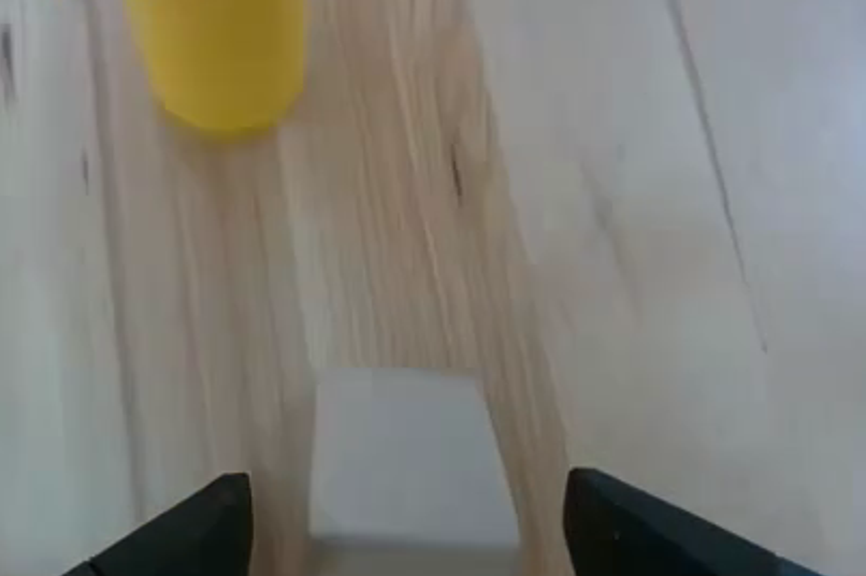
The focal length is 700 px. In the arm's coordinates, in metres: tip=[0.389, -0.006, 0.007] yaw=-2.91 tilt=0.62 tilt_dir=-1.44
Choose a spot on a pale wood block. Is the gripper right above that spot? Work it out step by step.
Pale wood block: pixel (390, 536)
Where the gripper would land: (403, 508)
Gap right in the image ≈ -0.003 m
Gap up in the image ≈ -0.004 m
Image right, in the arm's axes = (cos(yaw), sin(yaw)) = (cos(-2.91), sin(-2.91)) = (-0.973, -0.230)
Image up, in the arm's axes = (-sin(yaw), cos(yaw)) = (0.230, -0.973)
Move = gap right * image right + gap up * image up = -0.003 * (-0.973, -0.230) + (-0.004) * (0.230, -0.973) = (0.002, 0.005) m
New position = tip + move = (0.389, -0.006) + (0.002, 0.005) = (0.391, -0.001) m
Length of the move = sqrt(0.002^2 + 0.005^2) = 0.005 m
Lined up (within 0.02 m)? 0.005 < 0.02, so yes
